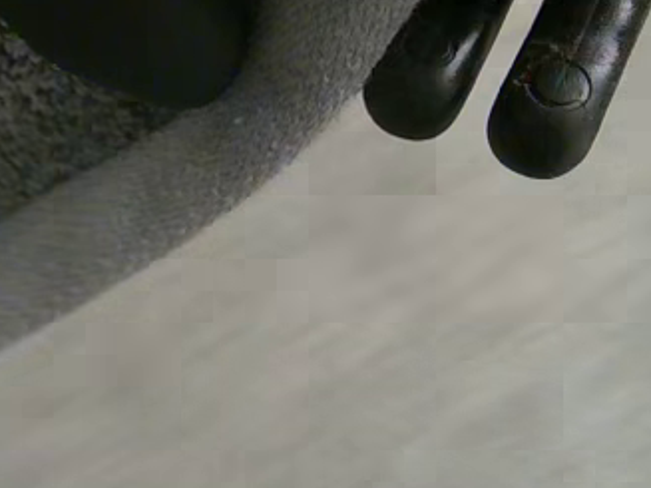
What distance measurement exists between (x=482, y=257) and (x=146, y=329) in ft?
0.881

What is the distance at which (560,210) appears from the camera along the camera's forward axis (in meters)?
0.651

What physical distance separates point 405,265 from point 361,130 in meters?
0.112

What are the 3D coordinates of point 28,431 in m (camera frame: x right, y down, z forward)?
(-0.207, 0.130, 0.558)

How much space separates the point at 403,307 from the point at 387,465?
124mm

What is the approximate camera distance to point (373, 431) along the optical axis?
0.631m

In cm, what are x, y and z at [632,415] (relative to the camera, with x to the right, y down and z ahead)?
(26.2, 14.5, 69.6)

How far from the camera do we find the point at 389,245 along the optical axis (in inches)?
24.22

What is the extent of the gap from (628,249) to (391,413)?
24.4 cm

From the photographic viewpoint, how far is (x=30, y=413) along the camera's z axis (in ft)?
1.828

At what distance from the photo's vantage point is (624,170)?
661mm

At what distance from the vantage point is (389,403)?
632 millimetres

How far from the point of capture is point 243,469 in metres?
0.606

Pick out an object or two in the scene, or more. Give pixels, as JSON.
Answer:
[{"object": "hem", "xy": [72, 226]}]

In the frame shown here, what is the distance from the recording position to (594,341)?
0.676 meters
